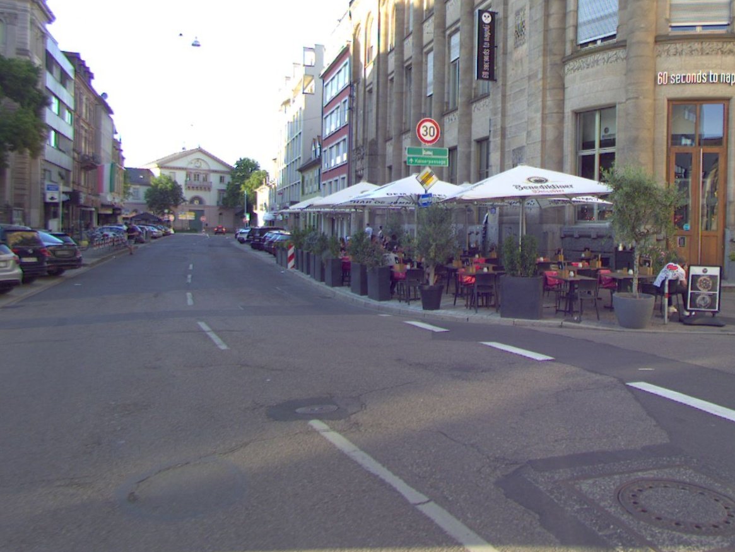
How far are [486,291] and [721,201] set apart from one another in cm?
863

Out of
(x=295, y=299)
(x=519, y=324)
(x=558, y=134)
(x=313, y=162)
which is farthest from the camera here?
(x=313, y=162)

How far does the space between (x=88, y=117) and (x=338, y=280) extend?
67509 mm

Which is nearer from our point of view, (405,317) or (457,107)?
(405,317)

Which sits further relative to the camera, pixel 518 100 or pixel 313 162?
pixel 313 162

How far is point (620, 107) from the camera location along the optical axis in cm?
1802

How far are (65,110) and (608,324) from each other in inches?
2498

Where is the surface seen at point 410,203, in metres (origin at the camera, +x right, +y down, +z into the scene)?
(1.28, -2.07, 18.44)

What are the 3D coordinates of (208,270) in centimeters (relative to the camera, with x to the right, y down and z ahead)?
(-600, -23, 2460)

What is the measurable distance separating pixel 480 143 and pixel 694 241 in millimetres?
11754

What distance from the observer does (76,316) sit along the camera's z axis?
12.4 m

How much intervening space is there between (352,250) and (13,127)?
16.8 m

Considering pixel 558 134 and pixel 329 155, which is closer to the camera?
pixel 558 134

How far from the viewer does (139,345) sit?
355 inches

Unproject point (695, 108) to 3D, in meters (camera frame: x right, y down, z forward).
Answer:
(10.01, -4.90, 18.00)

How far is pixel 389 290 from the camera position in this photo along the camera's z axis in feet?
49.4

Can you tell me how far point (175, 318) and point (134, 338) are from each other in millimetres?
2288

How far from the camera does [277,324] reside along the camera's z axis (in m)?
11.0

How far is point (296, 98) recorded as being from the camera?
77.2 meters

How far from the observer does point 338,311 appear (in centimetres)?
1313

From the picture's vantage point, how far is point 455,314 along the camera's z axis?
12.7m

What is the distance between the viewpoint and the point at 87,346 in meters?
9.12

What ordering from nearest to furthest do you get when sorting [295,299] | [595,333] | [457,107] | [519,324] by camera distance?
[595,333]
[519,324]
[295,299]
[457,107]
